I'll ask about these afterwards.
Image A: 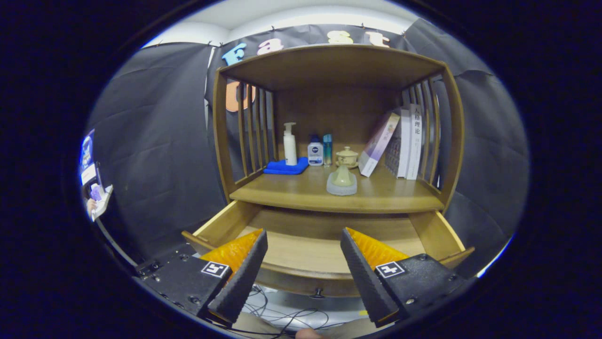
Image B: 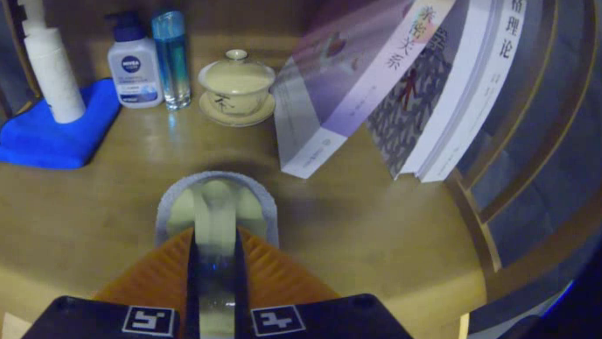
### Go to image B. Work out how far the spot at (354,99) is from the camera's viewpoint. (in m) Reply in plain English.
Estimated at 0.202 m.

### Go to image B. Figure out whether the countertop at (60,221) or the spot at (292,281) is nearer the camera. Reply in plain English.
The nearer one is the spot at (292,281).

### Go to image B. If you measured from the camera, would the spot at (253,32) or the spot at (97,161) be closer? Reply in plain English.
The spot at (97,161), it seems.

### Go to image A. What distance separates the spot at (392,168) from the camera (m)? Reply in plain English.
Estimated at 0.463 m.

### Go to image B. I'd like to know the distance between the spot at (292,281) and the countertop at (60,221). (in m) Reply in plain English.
Close to 0.211 m.

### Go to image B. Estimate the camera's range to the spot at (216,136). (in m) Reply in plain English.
The camera is 0.290 m from the spot at (216,136).

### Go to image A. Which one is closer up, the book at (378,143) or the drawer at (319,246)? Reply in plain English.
The drawer is closer.

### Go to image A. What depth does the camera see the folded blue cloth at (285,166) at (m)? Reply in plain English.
Looks like 0.517 m.

